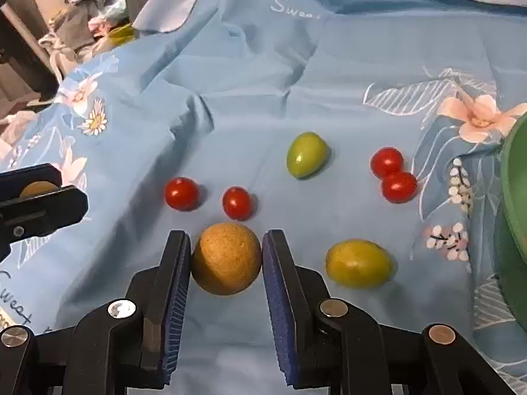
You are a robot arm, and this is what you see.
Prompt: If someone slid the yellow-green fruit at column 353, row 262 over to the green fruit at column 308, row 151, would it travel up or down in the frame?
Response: Up

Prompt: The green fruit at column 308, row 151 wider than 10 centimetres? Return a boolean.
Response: False

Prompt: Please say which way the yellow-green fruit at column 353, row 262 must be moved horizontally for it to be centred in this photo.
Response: Left

